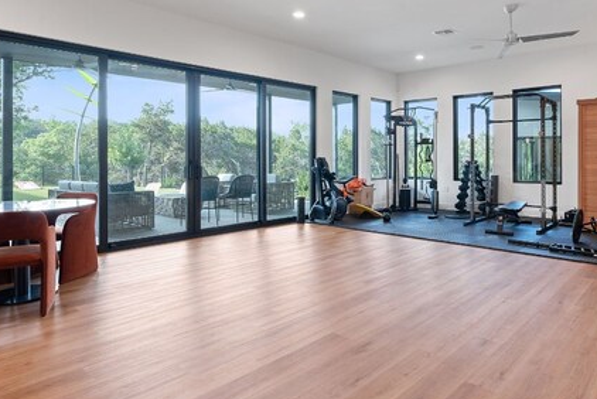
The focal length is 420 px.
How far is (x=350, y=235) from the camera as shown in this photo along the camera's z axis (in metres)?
6.58

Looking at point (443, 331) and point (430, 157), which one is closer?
point (443, 331)

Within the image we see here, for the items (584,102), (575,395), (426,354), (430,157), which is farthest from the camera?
(430,157)

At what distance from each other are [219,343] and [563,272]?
3413mm

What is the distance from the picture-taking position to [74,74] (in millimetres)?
5470

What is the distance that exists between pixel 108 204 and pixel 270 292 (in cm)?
302

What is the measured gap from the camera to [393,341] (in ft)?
8.89

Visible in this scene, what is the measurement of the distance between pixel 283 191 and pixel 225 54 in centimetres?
261

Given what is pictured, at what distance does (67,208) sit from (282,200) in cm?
439

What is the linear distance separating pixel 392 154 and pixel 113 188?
19.6ft

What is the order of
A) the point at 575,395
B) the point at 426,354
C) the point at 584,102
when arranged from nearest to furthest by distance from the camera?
the point at 575,395 → the point at 426,354 → the point at 584,102

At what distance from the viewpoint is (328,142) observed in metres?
8.38

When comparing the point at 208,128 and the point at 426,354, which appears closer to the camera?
the point at 426,354

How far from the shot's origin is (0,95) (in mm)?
4960

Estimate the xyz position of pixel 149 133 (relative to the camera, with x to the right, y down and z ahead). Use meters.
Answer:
(-2.04, -0.93, 6.11)

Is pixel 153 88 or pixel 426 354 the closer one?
pixel 426 354

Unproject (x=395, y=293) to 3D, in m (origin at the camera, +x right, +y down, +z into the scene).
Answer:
(0.85, 0.81, 3.65)

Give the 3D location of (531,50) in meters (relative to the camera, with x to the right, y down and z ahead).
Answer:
(4.41, -2.82, 7.45)

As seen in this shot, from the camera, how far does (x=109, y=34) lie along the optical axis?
18.1ft

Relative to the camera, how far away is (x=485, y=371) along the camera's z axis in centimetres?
228

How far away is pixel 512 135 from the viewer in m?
8.07

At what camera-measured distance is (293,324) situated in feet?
10.1

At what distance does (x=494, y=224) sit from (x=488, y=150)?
71.6 inches
